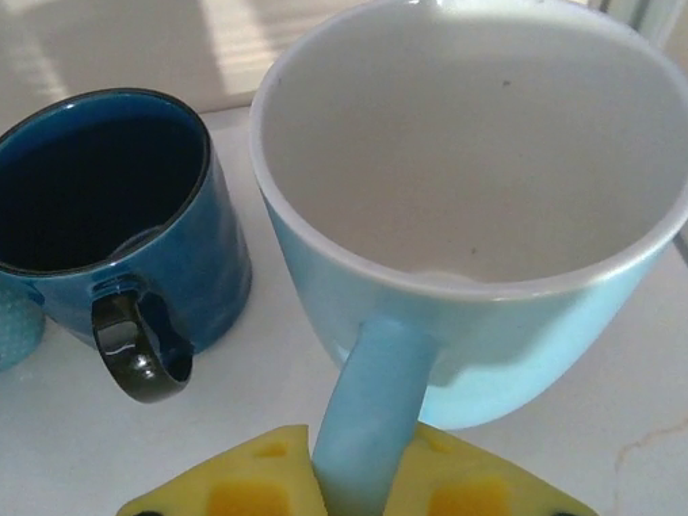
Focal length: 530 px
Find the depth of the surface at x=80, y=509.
Approximately 204 mm.
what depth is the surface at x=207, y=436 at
Approximately 216 mm.
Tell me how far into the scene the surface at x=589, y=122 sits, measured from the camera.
Approximately 119 mm.
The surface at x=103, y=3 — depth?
Approximately 292 mm.
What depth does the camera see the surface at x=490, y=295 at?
Approximately 72 mm.
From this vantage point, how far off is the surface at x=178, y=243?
Approximately 176 mm.
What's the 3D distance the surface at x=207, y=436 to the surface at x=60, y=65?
Approximately 242 mm.
